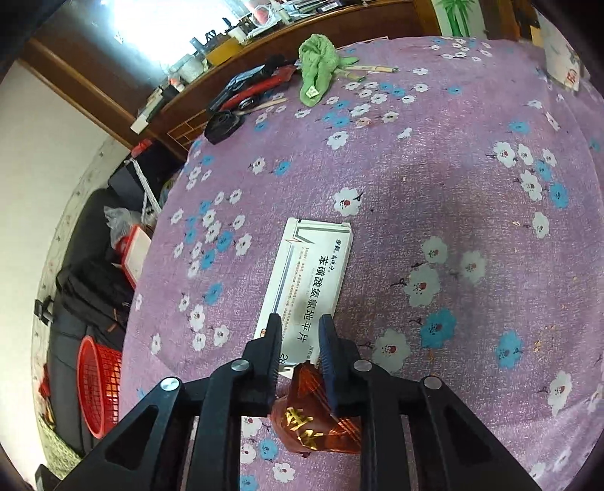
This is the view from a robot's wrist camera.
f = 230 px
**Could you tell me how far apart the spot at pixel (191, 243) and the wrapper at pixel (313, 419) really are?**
About 243 mm.

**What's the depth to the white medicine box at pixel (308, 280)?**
About 162 mm.

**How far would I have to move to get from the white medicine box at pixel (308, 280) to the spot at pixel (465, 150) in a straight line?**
About 173 mm.

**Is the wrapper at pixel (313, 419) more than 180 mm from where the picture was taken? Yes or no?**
No.

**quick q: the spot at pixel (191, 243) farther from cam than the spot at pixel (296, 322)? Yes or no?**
Yes.

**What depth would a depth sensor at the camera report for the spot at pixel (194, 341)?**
About 202 mm.

